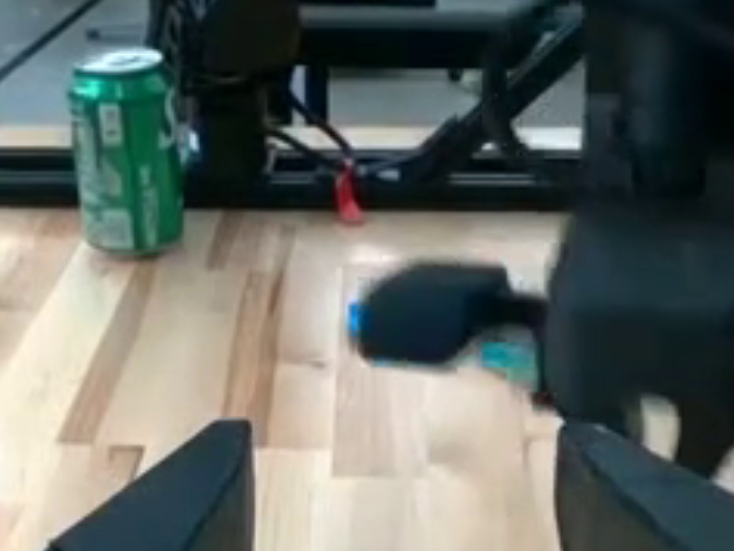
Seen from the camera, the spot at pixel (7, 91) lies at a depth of 349.3 centimeters.
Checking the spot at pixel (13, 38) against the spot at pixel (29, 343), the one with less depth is the spot at pixel (29, 343).
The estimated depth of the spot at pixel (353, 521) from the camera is 42.3 centimeters.
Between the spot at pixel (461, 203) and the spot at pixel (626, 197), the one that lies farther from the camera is the spot at pixel (461, 203).
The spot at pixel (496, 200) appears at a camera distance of 71.7 centimeters.
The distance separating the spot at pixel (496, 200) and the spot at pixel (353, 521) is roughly 34.6 centimeters.
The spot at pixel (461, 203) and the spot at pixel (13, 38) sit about 390.6 centimeters from each other.
